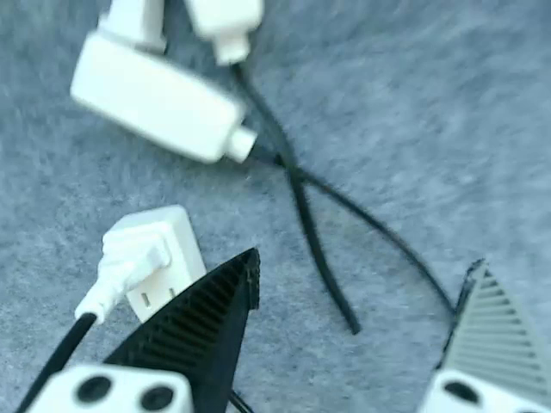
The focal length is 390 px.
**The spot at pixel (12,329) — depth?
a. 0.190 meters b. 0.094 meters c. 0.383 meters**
a. 0.190 meters

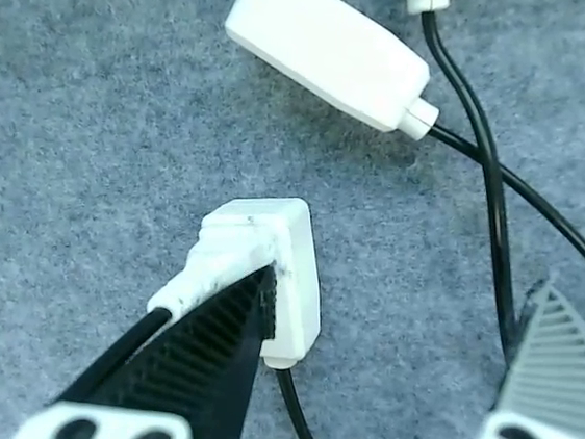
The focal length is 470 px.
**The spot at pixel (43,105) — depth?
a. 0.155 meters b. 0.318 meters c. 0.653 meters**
a. 0.155 meters

